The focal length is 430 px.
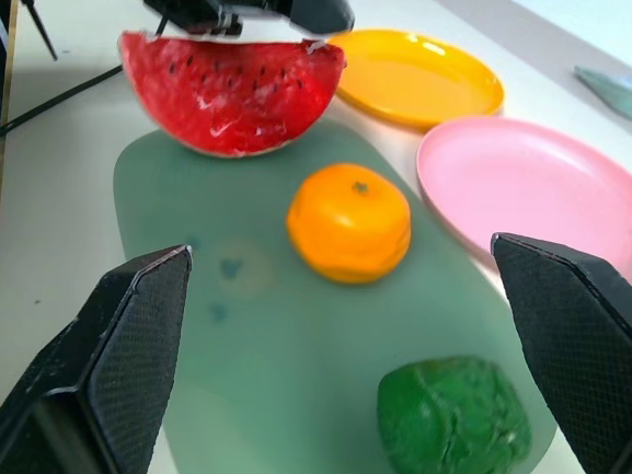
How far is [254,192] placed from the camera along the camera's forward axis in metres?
0.31

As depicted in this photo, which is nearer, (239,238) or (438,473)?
(438,473)

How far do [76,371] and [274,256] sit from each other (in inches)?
8.58

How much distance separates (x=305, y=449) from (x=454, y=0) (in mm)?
770

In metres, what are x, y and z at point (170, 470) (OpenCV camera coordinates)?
(-0.063, 0.101, 0.185)

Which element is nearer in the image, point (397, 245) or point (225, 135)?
point (397, 245)

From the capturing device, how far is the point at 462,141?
402 millimetres

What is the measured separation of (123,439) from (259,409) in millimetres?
155

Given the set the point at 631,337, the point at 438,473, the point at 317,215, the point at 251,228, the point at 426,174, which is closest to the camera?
the point at 631,337

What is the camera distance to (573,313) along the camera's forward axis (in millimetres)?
74

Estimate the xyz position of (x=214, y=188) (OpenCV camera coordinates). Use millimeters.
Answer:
(-73, -35, 308)

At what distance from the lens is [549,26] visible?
71.9 centimetres

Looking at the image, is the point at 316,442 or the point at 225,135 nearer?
the point at 316,442

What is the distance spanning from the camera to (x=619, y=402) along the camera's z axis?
0.212ft

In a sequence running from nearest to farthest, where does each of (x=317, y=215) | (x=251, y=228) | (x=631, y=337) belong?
(x=631, y=337) → (x=317, y=215) → (x=251, y=228)

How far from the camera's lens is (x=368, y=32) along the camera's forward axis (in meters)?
0.52

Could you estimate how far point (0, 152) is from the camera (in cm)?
30.1

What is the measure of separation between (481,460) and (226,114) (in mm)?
253

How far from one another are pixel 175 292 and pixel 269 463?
5.47 inches

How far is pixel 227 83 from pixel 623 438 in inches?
11.30

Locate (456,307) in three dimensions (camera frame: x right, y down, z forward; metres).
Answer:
(0.087, 0.043, 0.272)

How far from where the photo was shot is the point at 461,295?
279mm

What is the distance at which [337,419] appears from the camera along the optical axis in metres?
0.21
